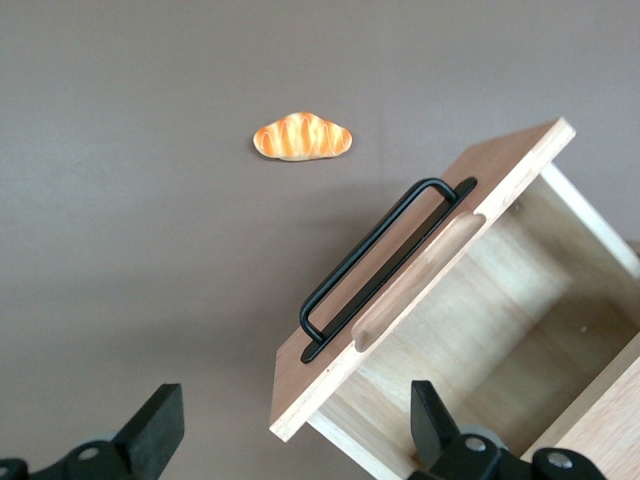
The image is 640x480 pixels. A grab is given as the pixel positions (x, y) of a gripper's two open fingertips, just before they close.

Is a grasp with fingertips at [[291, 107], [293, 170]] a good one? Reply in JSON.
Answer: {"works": true}

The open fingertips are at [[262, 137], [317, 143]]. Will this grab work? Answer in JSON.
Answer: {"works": false, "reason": "too_narrow"}

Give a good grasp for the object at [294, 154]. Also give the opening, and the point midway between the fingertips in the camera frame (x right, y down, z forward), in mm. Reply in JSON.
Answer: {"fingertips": [[298, 107], [307, 167]], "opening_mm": 82, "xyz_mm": [-28, -151, 542]}

